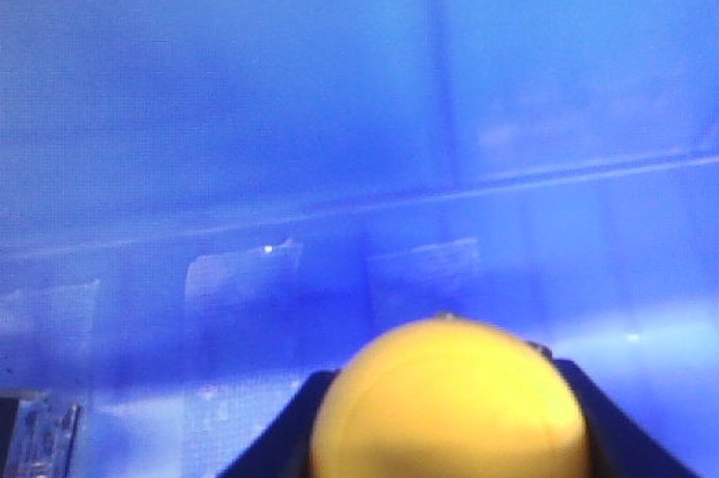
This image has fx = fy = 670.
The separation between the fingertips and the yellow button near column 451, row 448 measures 3.0 cm.
